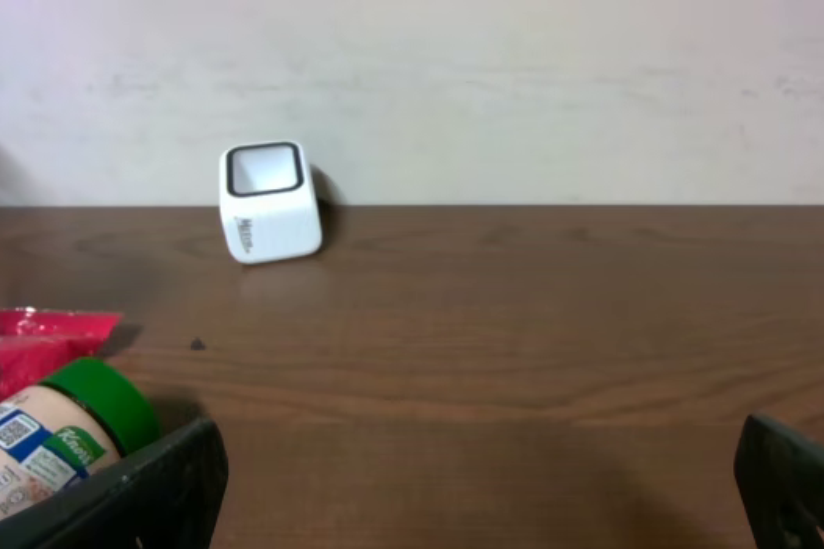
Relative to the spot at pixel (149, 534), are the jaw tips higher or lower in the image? In the image, the jaw tips appear higher than the spot at pixel (149, 534).
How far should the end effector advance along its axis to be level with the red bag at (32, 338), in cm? Roughly 21.9cm.
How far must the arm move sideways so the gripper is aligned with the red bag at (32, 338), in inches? Close to 11.8in left.
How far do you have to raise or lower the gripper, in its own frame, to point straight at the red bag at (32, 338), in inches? Shift 4.2in down.
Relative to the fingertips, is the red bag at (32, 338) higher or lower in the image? The red bag at (32, 338) is higher in the image.
